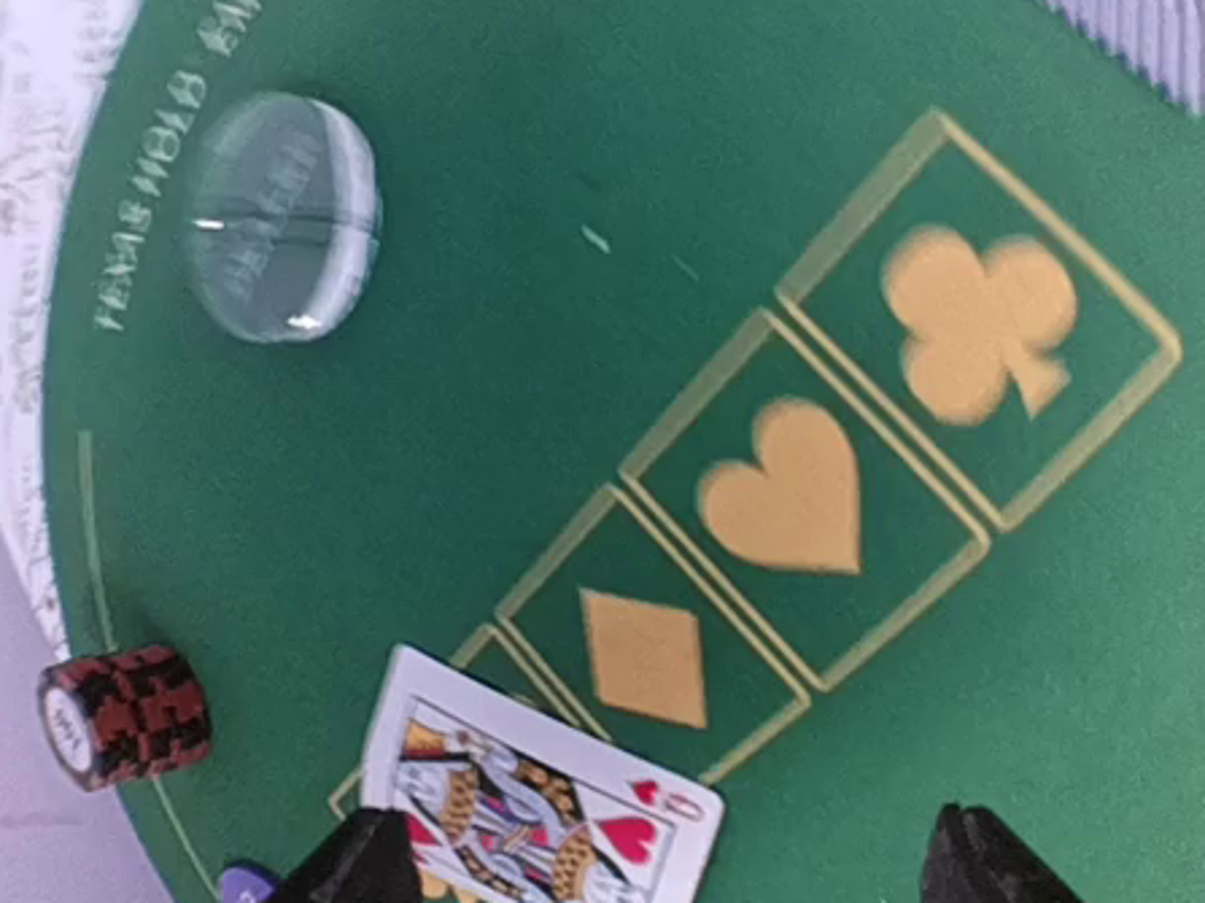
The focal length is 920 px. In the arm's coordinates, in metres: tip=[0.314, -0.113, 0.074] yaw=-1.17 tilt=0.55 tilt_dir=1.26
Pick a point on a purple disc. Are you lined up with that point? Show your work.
Purple disc: pixel (241, 877)
Going straight down, the gripper lands at: (843, 646)
Gap right in the picture ≈ -0.182 m
Gap up in the picture ≈ -0.114 m
Picture right, in the arm's axes = (cos(yaw), sin(yaw)) = (cos(-1.17), sin(-1.17)) = (0.390, -0.921)
Picture up, in the arm's axes = (-sin(yaw), cos(yaw)) = (0.921, 0.390)
Move = gap right * picture right + gap up * picture up = -0.182 * (0.390, -0.921) + (-0.114) * (0.921, 0.390) = (-0.176, 0.123) m
New position = tip + move = (0.314, -0.113) + (-0.176, 0.123) = (0.138, 0.010) m
Length of the move = sqrt((-0.176)^2 + 0.123^2) = 0.215 m
Lined up (within 0.02 m)? 0.215 >= 0.02, so no
